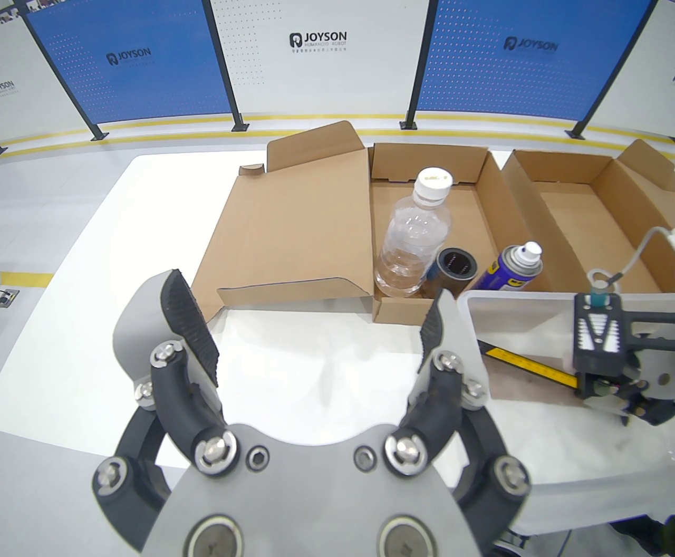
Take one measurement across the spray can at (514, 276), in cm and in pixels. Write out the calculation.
Physical size ≈ 4.4 cm
Edges: (497, 259), (524, 286)
Size in the image = √((524 - 497)² + (286 - 259)²) = 38 px
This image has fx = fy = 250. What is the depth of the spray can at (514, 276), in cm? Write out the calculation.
Distance = focal length · physical size / size in the image = 250 · 4.4 / 38 = 28.9 cm
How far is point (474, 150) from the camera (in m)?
0.43
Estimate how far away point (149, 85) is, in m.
1.99
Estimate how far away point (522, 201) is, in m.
0.41
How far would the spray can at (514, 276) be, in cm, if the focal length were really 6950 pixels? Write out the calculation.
Distance = focal length · physical size / size in the image = 6950 · 4.4 / 38 = 804.7 cm
